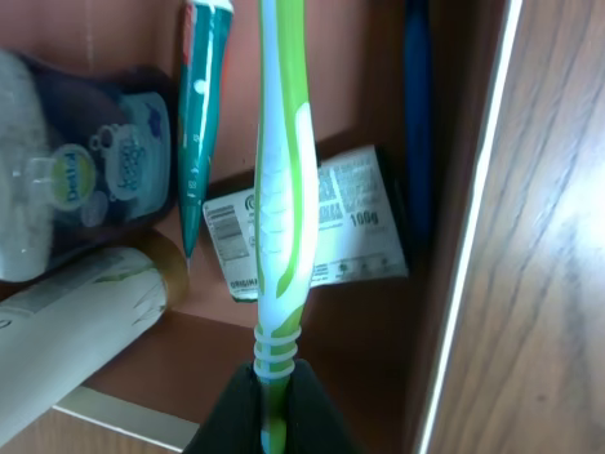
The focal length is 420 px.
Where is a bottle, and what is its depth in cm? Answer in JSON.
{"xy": [9, 173], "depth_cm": 12.7}
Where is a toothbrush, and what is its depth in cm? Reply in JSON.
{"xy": [284, 167], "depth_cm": 8.1}
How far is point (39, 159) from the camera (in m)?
0.132
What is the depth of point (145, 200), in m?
0.191
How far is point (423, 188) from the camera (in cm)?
17.8
